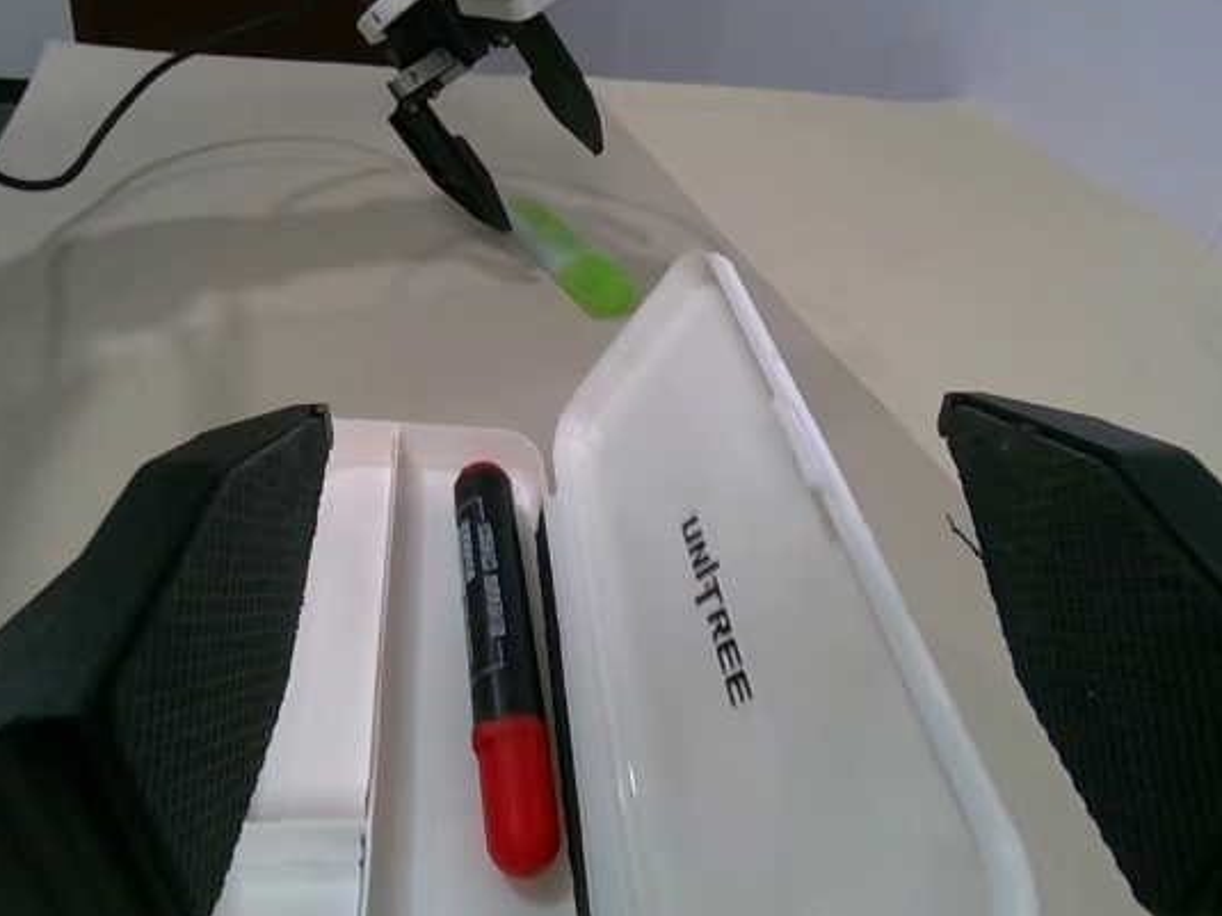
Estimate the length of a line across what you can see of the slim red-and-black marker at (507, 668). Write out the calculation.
True span ≈ 1.7 cm
Opposite edges: (471, 673), (537, 665)
Span in the image = √((537 − 471)² + (673 − 665)²) = 66 px
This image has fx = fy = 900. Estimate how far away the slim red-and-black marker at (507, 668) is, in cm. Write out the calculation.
Distance from the camera = focal length × true span / span in the image = 900 × 1.7 / 66 = 23.2 cm
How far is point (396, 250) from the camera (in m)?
0.44
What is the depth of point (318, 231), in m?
0.45
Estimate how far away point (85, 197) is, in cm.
43.6
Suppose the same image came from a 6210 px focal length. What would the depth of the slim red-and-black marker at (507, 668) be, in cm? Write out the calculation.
Distance from the camera = focal length × true span / span in the image = 6210 × 1.7 / 66 = 160.0 cm
